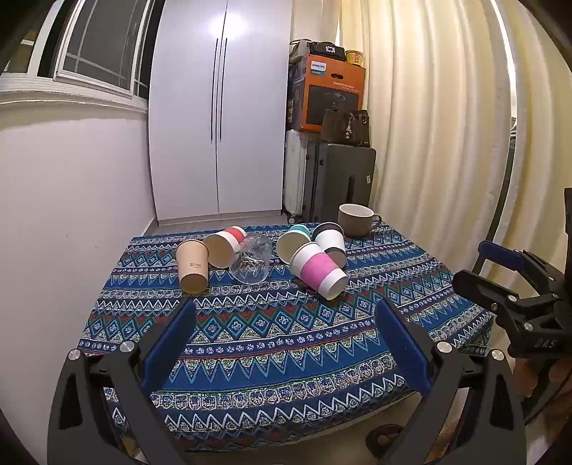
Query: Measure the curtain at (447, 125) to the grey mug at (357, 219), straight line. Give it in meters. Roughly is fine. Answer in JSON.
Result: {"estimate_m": 0.75}
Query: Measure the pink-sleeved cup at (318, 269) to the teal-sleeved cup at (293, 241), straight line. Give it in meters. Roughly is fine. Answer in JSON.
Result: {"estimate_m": 0.10}
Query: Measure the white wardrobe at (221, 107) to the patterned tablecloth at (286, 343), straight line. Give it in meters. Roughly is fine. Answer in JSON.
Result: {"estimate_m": 1.52}
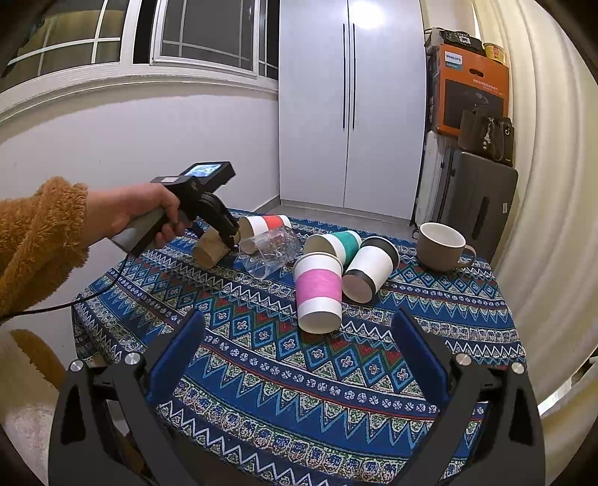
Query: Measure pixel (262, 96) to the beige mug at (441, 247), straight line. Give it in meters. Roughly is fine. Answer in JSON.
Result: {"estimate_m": 1.41}
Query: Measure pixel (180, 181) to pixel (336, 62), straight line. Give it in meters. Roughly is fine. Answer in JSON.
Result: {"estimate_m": 1.45}
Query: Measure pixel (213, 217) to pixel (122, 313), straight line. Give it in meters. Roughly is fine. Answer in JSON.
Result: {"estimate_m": 0.23}
